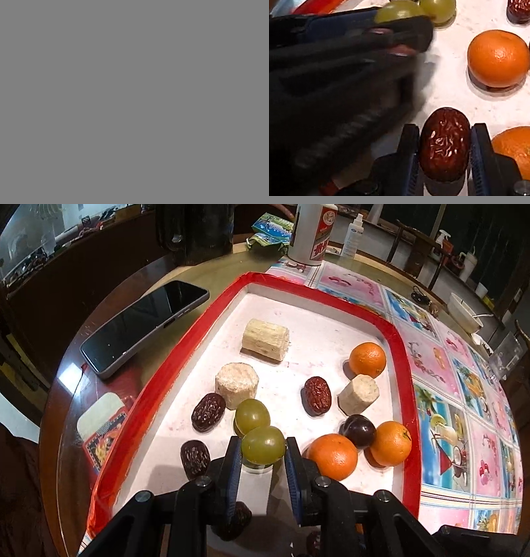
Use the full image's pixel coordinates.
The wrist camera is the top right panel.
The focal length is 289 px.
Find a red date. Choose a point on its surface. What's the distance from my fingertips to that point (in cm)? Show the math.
Where the fingertips would meet: pixel (445, 140), depth ≈ 12.9 cm
Red date: pixel (445, 144), depth ≈ 11.0 cm
Forward = object depth − fingertip depth = 11.0 − 12.9 = -1.9 cm
Right of the fingertips ≈ 0.0 cm
Down from the fingertips ≈ -0.4 cm
Total distance = √(forward² + right² + down²) = √((-1.9)² + 0.0² + (-0.4)²) = 1.9 cm
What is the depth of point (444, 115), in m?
0.12
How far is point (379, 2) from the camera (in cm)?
21.5
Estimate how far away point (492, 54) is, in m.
0.14
